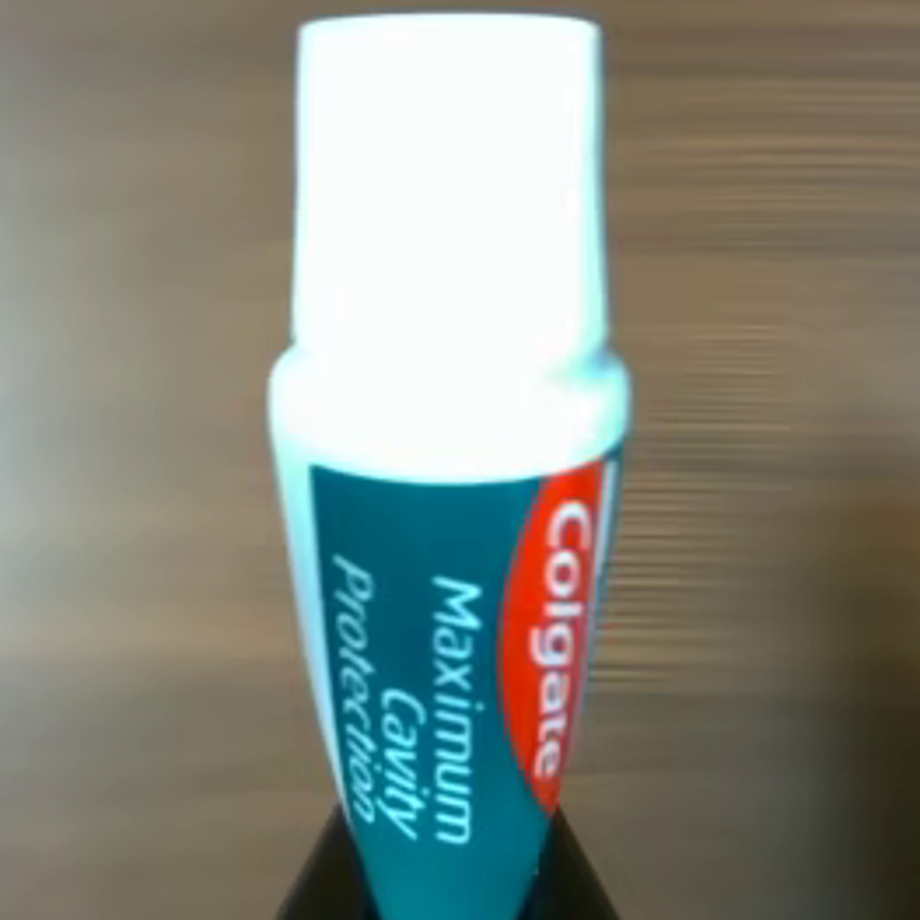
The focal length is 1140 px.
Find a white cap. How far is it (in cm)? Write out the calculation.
Pixel: (449, 99)
Opposite edges: (449, 15), (449, 369)
Size in the image = 369 − 15 = 354 px
True size ≈ 1.8 cm
Depth = focal length × true size ÷ size in the image = 1140 × 1.8 ÷ 354 = 5.8 cm
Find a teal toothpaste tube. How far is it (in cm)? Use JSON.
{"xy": [449, 397], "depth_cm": 6.1}
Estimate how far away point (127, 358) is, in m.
0.241
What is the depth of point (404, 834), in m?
0.070
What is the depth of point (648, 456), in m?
0.257
